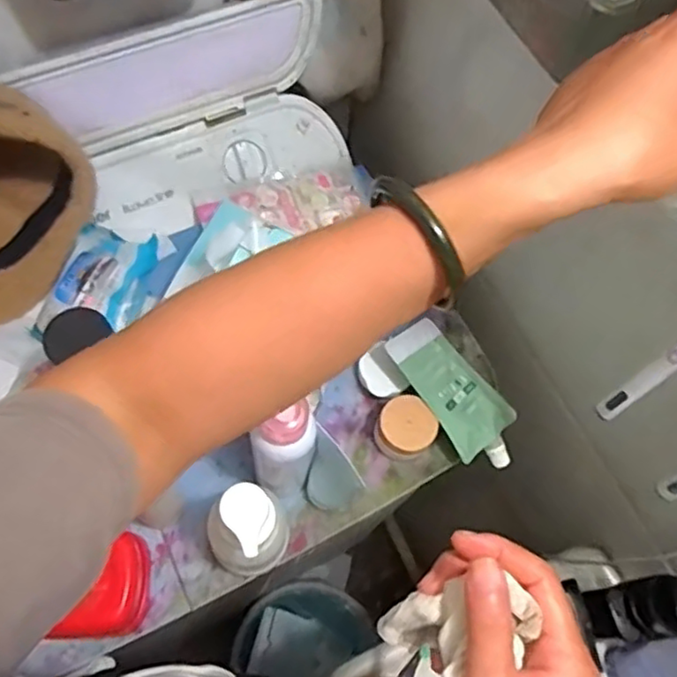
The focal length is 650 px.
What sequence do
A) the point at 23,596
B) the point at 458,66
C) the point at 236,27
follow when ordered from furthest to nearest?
1. the point at 458,66
2. the point at 236,27
3. the point at 23,596

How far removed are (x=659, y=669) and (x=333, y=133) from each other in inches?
26.59

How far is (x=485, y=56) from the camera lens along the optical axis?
0.82 m

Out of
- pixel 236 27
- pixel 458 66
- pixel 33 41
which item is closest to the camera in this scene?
pixel 33 41

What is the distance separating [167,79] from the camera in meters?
0.70

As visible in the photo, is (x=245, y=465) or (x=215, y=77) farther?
(x=215, y=77)

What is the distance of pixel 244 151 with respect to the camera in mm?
765

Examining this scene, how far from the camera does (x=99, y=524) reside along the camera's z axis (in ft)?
0.90

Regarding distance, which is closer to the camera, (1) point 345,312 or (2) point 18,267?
(1) point 345,312

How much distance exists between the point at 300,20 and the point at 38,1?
27.4 cm

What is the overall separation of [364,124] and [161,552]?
26.02 inches

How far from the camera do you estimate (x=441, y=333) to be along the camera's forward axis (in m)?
0.70

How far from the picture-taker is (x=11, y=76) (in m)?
0.61

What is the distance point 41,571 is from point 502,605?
198 mm

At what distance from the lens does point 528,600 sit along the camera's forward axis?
31.5 cm

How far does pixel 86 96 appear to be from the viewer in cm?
66.6

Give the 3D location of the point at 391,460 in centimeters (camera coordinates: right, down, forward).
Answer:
(5.1, 12.1, 65.0)

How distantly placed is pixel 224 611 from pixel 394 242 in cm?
104.3

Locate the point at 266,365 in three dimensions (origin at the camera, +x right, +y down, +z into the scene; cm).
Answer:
(-3.4, 1.2, 29.4)

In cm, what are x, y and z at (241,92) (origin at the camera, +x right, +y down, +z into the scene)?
(-11.4, -28.5, 73.6)

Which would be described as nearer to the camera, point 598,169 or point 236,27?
point 598,169

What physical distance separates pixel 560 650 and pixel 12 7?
0.66 m

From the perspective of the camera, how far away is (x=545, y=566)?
1.052ft
